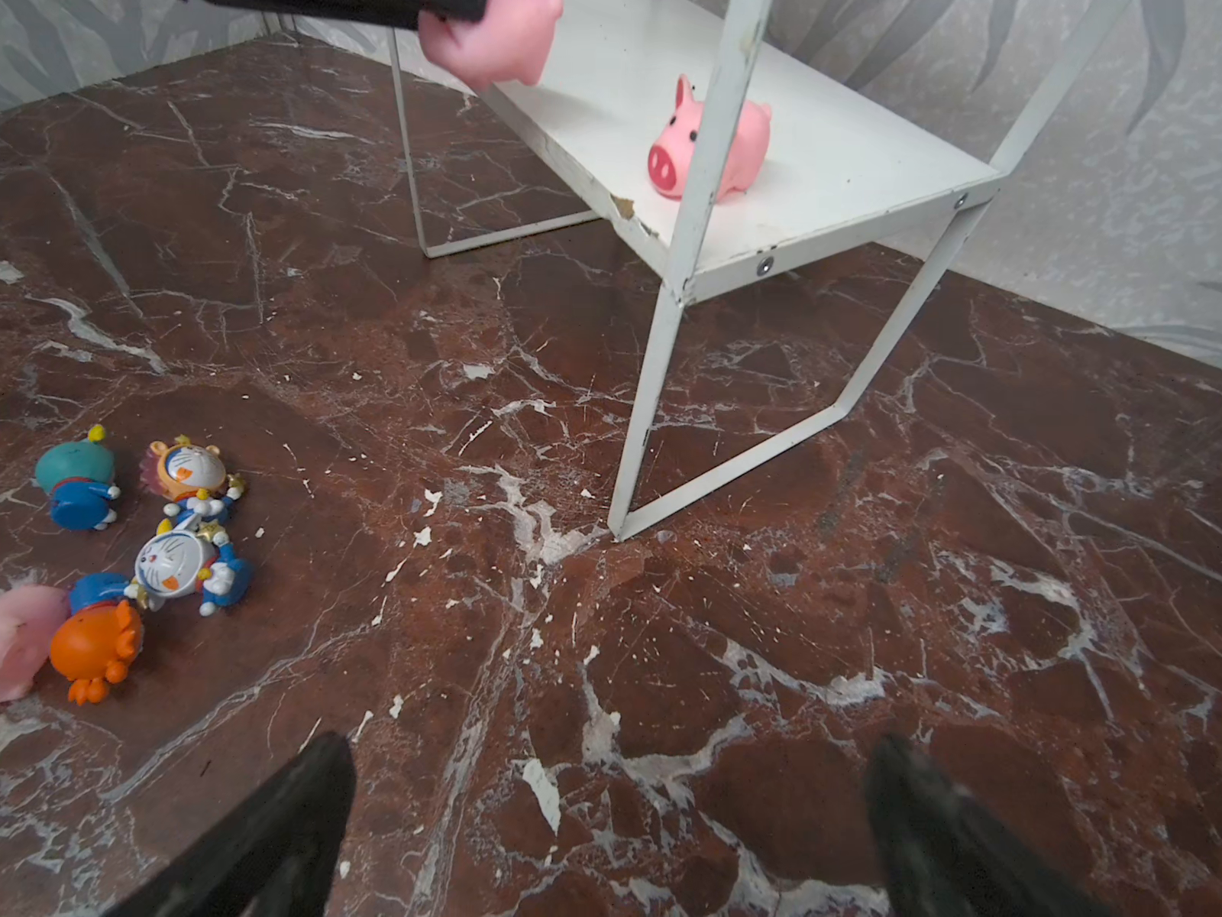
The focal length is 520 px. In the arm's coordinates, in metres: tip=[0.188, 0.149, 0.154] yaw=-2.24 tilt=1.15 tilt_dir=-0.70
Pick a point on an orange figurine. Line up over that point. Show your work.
Orange figurine: pixel (98, 641)
Spot straight below the gripper: (569, 841)
Offset right in the picture ~ -0.194 m
Offset up in the picture ~ 0.060 m
Picture right, in the arm's axes = (cos(yaw), sin(yaw)) = (cos(-2.24), sin(-2.24)) = (-0.620, -0.784)
Picture up, in the arm's axes = (-sin(yaw), cos(yaw)) = (0.784, -0.620)
Move = offset right * picture right + offset up * picture up = -0.194 * (-0.620, -0.784) + 0.060 * (0.784, -0.620) = (0.167, 0.115) m
Target = tip + move = (0.188, 0.149) + (0.167, 0.115) = (0.355, 0.264) m
Length of the move = sqrt(0.167**2 + 0.115**2) = 0.203 m
Lined up before the move (within 0.02 m)? 0.203 >= 0.02, so no
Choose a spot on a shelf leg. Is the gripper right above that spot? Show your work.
Shelf leg: pixel (455, 246)
Spot straight below the gripper: (569, 841)
Offset right in the picture ~ -0.109 m
Offset up in the picture ~ 0.388 m
Picture right, in the arm's axes = (cos(yaw), sin(yaw)) = (cos(-2.24), sin(-2.24)) = (-0.620, -0.784)
Picture up, in the arm's axes = (-sin(yaw), cos(yaw)) = (0.784, -0.620)
Move = offset right * picture right + offset up * picture up = -0.109 * (-0.620, -0.784) + 0.388 * (0.784, -0.620) = (0.372, -0.155) m
Target = tip + move = (0.188, 0.149) + (0.372, -0.155) = (0.560, -0.006) m
Length of the move = sqrt(0.372**2 + (-0.155)**2) = 0.403 m
Lined up (within 0.02 m)? 0.403 >= 0.02, so no
